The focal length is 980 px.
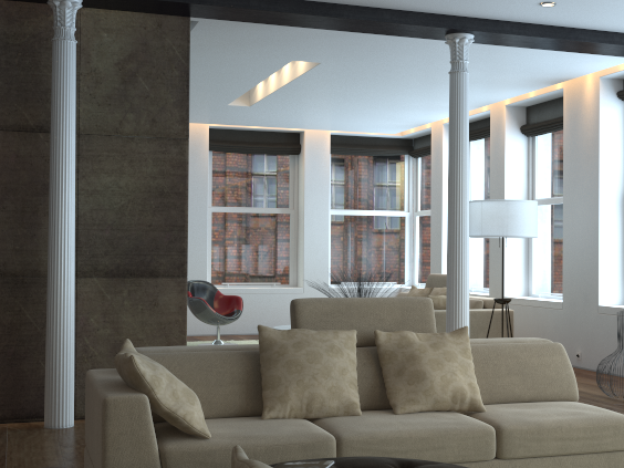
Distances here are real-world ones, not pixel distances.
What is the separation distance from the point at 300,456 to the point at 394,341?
99 cm

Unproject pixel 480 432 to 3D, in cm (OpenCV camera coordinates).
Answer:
(79, 92, 452)

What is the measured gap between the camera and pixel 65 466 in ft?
18.0

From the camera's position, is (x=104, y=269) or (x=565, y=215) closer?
(x=104, y=269)

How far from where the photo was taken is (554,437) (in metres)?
4.62

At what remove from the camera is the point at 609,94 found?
9859 mm

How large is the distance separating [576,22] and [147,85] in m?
3.32

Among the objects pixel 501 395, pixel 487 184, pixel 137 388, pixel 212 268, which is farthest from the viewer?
pixel 212 268

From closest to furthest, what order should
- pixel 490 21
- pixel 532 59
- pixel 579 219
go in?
pixel 490 21, pixel 532 59, pixel 579 219

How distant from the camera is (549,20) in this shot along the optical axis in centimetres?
749

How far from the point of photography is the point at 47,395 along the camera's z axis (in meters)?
6.68

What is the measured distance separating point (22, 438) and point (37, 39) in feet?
8.93

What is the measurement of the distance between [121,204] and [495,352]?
3.11 meters

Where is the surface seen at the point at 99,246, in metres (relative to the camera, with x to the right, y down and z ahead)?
(-1.50, 0.09, 7.06)

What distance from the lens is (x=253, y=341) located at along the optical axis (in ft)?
42.7

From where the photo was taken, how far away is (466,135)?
7.57 m

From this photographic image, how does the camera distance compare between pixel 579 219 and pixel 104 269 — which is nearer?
pixel 104 269

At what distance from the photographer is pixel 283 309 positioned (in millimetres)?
14444

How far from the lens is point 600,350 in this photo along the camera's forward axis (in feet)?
31.9

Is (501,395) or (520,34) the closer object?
(501,395)

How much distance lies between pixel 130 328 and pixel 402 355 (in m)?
2.78

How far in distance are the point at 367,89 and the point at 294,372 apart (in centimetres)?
651

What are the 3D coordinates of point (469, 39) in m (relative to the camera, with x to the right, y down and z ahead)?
(1.23, -1.52, 7.58)
